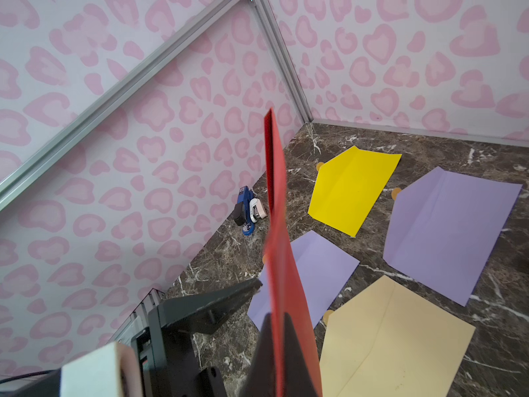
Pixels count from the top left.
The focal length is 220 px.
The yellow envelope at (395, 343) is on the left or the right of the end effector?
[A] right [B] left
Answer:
[A]
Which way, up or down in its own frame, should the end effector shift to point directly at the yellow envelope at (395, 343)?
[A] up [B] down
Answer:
[B]
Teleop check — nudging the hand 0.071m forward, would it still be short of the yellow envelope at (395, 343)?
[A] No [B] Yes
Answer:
[B]
